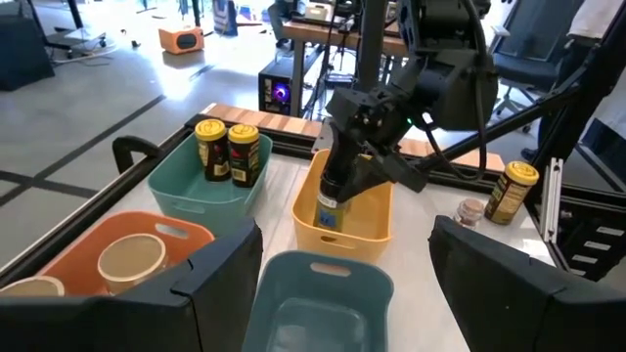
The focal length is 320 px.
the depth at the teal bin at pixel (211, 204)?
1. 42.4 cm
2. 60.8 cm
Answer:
1.
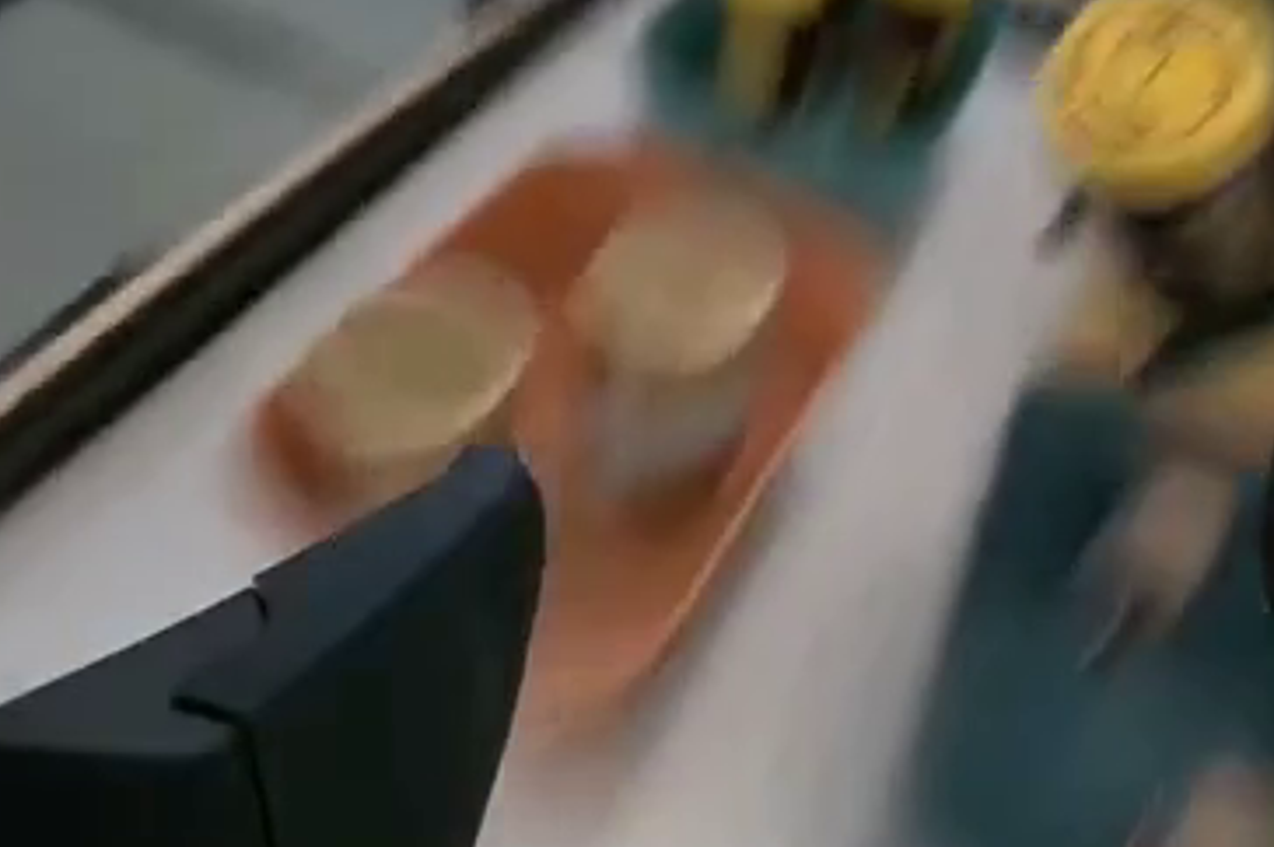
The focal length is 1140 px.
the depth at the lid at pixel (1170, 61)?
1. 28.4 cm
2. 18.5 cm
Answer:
1.
